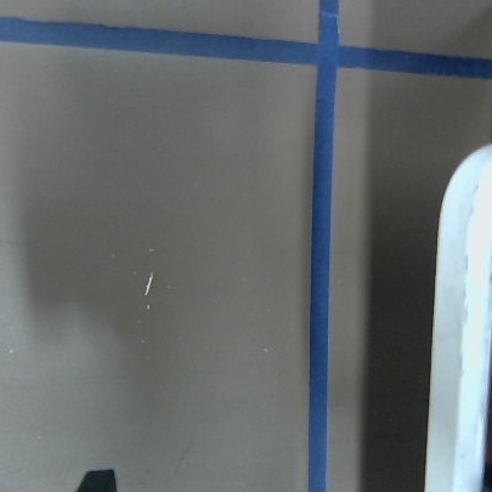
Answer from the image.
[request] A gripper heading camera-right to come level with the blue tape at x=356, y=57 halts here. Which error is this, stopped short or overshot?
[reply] Stopped short.
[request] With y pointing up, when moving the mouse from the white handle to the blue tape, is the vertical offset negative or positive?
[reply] Positive.
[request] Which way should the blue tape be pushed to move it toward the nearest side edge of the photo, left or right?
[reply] Right.
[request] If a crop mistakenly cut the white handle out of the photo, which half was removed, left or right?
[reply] Right.
